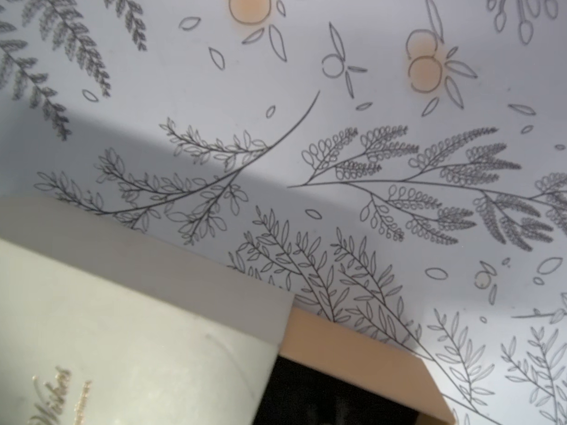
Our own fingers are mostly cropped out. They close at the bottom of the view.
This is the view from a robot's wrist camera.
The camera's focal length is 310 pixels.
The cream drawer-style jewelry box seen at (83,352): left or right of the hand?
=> left
